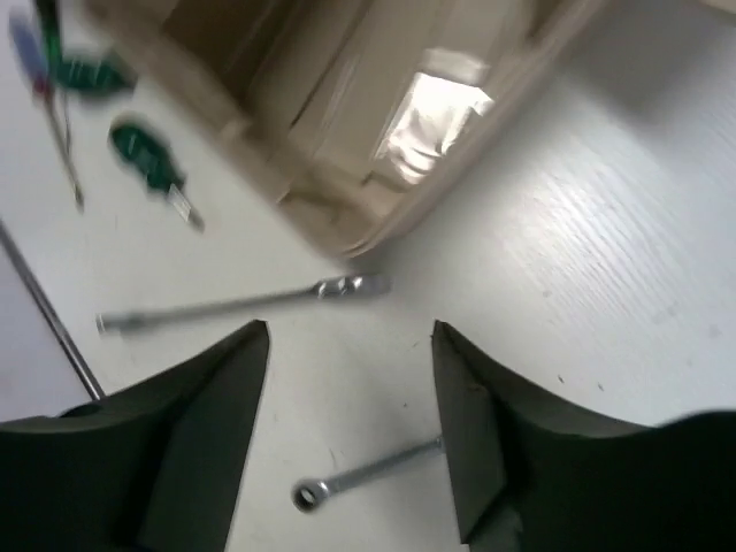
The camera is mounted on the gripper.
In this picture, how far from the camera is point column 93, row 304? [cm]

37.1 cm

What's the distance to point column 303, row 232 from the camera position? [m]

0.199 m

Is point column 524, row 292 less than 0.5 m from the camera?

Yes

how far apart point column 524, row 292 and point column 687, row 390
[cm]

10.3 cm

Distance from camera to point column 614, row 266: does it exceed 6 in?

Yes

